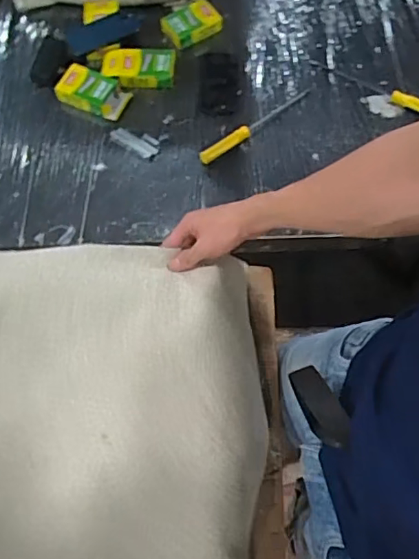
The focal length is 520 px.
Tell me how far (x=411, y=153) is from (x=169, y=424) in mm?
372

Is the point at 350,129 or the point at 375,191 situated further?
the point at 350,129

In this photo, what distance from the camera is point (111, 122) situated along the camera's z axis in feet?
3.662

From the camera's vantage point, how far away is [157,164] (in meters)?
1.069

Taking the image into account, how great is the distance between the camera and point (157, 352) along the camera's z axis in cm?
61.1

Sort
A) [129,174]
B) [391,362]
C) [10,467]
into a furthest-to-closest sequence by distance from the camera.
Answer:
[129,174], [10,467], [391,362]

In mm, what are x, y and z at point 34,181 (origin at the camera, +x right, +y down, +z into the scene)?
(-352, -197, 1059)

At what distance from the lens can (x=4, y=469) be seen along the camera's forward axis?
0.574 m

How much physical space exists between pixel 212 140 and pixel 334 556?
83.6 cm

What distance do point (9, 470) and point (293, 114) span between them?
87.0 cm

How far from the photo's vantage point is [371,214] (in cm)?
44.5

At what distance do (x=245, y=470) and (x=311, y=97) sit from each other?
2.729 ft

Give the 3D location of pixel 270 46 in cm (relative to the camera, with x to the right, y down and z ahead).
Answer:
(13.7, -52.7, 120.7)

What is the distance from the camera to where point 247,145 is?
1.088m

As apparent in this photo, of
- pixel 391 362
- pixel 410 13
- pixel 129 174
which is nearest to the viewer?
pixel 391 362

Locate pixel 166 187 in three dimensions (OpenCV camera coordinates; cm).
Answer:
(-8.7, -18.3, 105.3)

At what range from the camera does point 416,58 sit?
3.811ft

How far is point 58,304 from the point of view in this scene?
2.068 feet

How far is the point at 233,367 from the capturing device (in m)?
0.611

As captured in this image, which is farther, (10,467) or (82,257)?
(82,257)

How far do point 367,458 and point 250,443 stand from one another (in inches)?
8.05

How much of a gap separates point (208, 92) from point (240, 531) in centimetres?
89.5

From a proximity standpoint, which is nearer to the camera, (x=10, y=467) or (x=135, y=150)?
(x=10, y=467)
